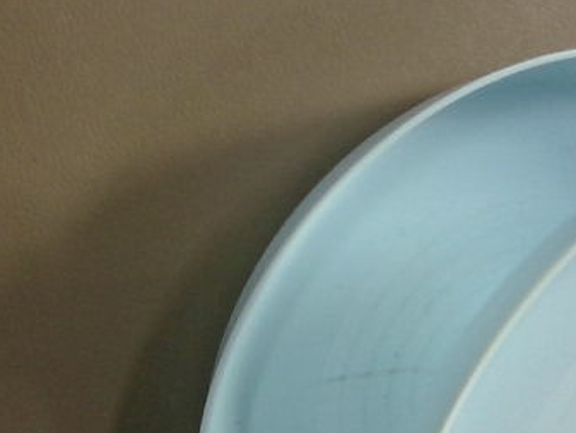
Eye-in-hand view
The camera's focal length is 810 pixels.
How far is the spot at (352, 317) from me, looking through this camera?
19.2 centimeters.
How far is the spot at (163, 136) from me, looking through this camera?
16.5 centimeters.
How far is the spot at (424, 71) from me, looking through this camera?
18.2 centimeters.
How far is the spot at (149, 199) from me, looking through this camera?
16.8 centimeters.
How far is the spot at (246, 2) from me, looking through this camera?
16.2 centimeters.
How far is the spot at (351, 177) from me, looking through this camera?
17.7 centimeters.
